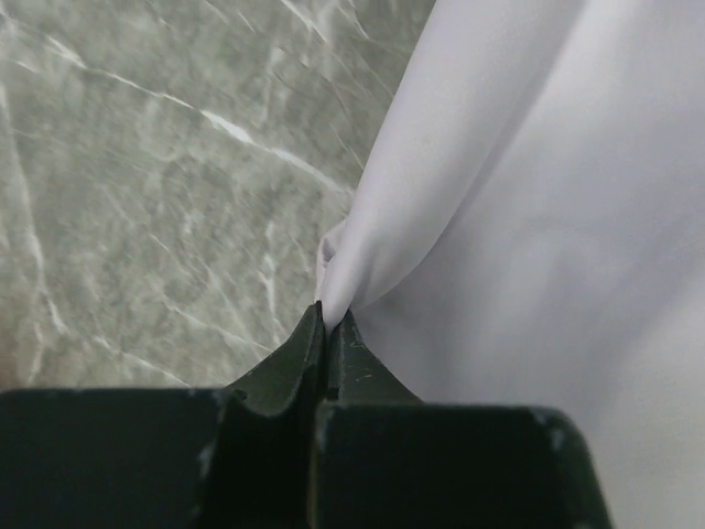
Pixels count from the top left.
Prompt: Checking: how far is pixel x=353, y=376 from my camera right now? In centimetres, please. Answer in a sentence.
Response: The z-distance from the camera to pixel x=353, y=376 is 8.7 cm.

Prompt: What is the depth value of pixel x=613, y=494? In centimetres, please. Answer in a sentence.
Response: Seen from the camera, pixel x=613, y=494 lies at a depth of 15.9 cm.

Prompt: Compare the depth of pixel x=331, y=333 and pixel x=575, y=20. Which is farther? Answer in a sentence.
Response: Given pixel x=331, y=333 and pixel x=575, y=20, the farther one from the lens is pixel x=575, y=20.

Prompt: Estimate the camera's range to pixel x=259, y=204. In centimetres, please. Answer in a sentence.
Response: Along the camera's viewing axis, pixel x=259, y=204 is 20.1 cm out.

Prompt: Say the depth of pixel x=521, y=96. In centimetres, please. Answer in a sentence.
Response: From the viewpoint of this photo, pixel x=521, y=96 is 14.8 cm away.

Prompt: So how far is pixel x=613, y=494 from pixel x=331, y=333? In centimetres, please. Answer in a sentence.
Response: A string stretched from pixel x=613, y=494 to pixel x=331, y=333 would measure 12.9 cm.

